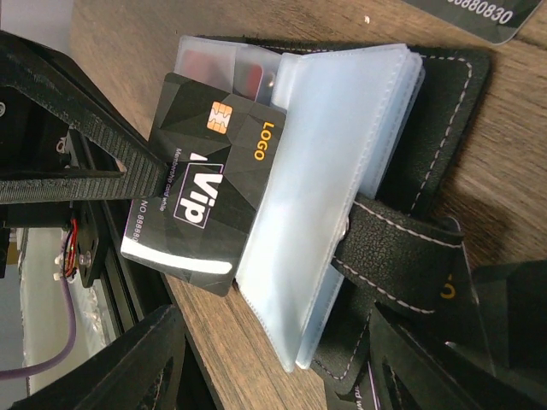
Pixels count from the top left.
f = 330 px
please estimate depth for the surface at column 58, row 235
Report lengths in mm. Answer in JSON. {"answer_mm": 450}
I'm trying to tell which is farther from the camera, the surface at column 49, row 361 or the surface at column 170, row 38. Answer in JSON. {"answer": "surface at column 49, row 361"}
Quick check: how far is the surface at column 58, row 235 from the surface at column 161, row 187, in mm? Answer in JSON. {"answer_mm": 397}
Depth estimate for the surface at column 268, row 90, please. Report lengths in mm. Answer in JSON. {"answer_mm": 127}
